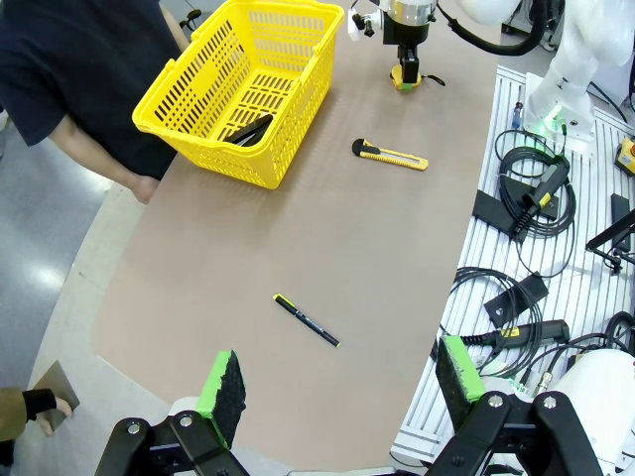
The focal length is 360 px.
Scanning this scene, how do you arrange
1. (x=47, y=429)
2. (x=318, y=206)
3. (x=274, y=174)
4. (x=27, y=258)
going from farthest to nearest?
(x=27, y=258) → (x=47, y=429) → (x=318, y=206) → (x=274, y=174)

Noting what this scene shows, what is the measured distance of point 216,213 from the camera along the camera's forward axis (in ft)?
2.14

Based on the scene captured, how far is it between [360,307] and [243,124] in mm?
436

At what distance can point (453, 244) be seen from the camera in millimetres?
586

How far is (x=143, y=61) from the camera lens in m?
0.67

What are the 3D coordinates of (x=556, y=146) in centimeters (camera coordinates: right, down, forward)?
(62.9, -24.5, 77.0)

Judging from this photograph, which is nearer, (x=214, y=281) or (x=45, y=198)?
(x=214, y=281)

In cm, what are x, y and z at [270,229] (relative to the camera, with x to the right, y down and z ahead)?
(-8.0, -1.9, 63.0)

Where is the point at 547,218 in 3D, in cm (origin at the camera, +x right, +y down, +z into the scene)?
(53.8, -5.0, 71.5)

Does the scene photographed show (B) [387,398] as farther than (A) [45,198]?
No

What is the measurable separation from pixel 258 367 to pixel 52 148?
98.49 inches

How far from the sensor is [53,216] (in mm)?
1811

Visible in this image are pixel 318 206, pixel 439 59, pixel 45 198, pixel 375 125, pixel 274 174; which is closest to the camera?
pixel 274 174

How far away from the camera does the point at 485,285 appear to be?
0.69m

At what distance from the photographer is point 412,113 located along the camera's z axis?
0.68 metres

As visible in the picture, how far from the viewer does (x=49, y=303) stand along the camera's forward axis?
1615 millimetres

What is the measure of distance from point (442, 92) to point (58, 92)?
2.692 ft

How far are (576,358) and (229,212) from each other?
768mm

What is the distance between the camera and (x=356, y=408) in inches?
20.36

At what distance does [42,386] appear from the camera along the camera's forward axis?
1.46m

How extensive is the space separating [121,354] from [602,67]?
8.529ft

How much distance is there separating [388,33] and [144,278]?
641 mm

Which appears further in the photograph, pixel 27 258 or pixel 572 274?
pixel 27 258
